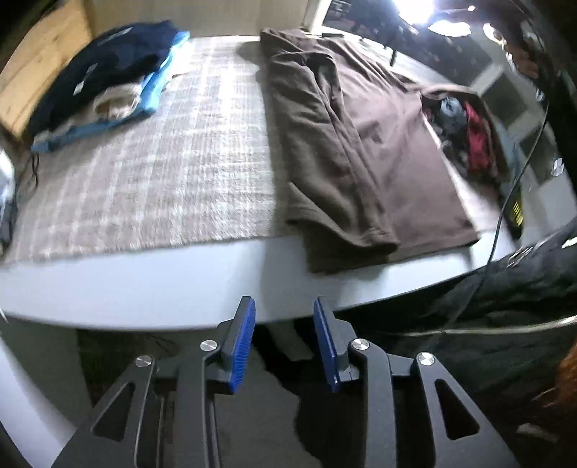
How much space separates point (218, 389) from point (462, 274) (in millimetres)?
336

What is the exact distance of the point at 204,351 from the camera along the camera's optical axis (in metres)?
0.068

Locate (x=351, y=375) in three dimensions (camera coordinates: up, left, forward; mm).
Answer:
(-48, -22, 63)

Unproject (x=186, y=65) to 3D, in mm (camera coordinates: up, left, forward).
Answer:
(306, 182, 281)

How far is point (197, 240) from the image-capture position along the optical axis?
7.38 inches

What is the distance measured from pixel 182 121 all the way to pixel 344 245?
0.813ft

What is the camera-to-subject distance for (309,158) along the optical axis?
0.226 meters

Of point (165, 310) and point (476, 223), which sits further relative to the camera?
point (476, 223)

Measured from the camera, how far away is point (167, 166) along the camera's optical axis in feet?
0.685

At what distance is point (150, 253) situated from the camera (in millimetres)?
173

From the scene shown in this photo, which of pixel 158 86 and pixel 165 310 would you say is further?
pixel 158 86

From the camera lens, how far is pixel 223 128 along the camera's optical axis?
0.242 meters

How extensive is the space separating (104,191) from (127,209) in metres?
0.047

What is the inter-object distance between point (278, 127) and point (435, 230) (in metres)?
0.245

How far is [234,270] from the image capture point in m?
0.185

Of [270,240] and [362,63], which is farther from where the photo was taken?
[362,63]

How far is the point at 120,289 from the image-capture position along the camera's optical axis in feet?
0.499
